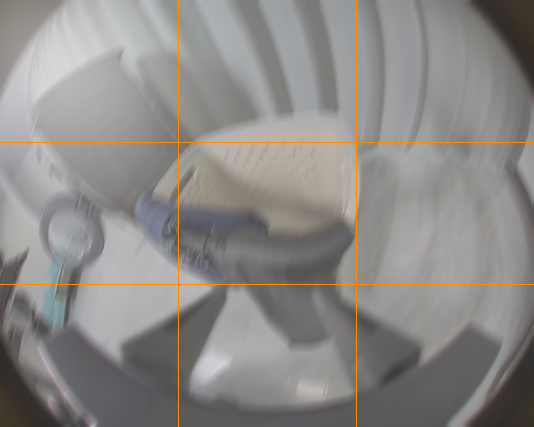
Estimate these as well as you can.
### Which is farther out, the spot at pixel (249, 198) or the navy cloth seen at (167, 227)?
The spot at pixel (249, 198) is further.

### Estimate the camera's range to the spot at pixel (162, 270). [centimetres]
Maybe 60.7cm.

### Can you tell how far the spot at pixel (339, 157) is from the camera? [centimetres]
The depth is 23.2cm.

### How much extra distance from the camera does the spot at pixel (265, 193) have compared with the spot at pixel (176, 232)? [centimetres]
Something like 26.7cm.

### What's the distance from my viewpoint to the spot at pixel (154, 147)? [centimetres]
42.9cm or so.

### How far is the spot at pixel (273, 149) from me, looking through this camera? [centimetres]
About 31.3cm from the camera.

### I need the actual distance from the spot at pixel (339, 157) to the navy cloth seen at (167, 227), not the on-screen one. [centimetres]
Approximately 30.8cm.

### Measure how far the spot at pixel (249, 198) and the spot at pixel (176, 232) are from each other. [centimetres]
It's about 33.3cm.

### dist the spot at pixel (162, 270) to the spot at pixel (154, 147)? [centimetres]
About 57.9cm apart.

